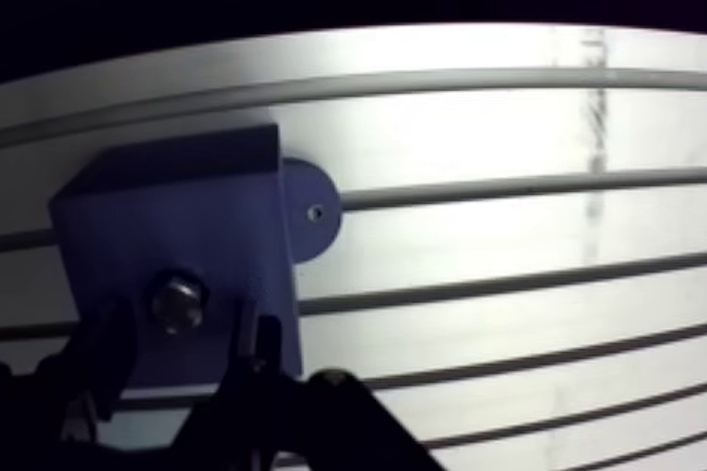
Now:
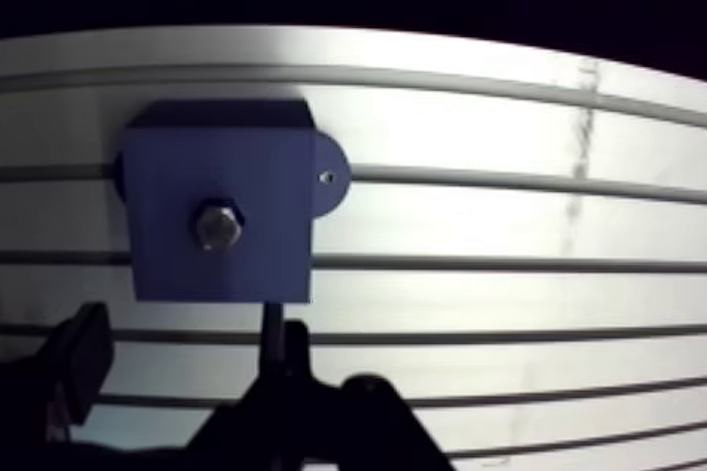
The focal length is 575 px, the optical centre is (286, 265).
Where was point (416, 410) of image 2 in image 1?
[437, 451]
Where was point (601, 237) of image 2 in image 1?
[630, 237]
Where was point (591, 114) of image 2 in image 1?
[602, 94]
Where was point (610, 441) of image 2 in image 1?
[658, 451]
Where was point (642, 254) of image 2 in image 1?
[677, 248]
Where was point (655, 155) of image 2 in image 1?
[682, 133]
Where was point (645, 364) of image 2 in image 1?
[690, 366]
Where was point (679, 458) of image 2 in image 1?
out of view
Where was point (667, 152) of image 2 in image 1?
[696, 127]
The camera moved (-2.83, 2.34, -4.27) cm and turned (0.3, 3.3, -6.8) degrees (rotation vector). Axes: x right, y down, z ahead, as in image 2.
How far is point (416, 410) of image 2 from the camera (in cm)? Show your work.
In image 1: (437, 451)
Lens distortion: too large to triangulate
Estimated depth ≈ 35.7 cm
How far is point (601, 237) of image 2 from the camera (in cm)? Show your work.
In image 1: (630, 237)
Lens distortion: too large to triangulate
Estimated depth ≈ 30.5 cm
